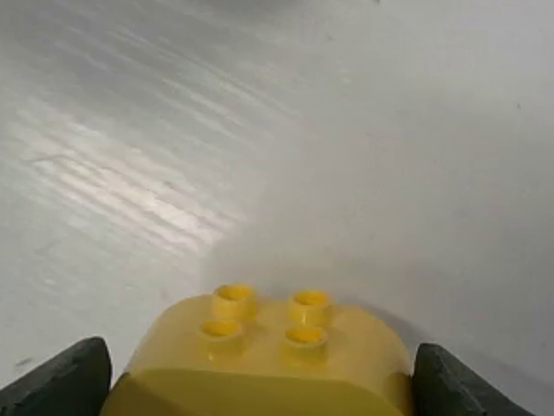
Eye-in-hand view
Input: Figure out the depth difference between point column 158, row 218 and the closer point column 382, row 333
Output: 3.5 centimetres.
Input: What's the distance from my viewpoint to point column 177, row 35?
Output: 17.5 centimetres.
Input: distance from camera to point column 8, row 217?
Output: 18.8 centimetres.
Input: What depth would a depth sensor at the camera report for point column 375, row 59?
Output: 16.8 centimetres.
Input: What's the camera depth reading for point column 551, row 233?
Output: 16.7 centimetres.
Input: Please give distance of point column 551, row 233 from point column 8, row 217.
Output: 13.7 centimetres.
